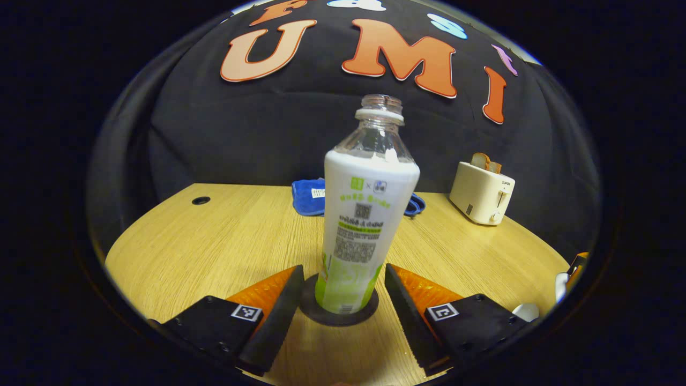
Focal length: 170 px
Question: For my depth test, please say which of the dark round coaster at [318, 314] and the white toaster at [482, 188] is the farther object. Answer in a sentence.
Answer: I think the white toaster.

Question: Is the bottle at [370, 166]'s width bigger than 10 cm? Return a boolean.
Answer: false

Question: What's the depth of the bottle at [370, 166] in this frame? Roughly is fine. Answer in a sentence.
Answer: That's 8 cm.

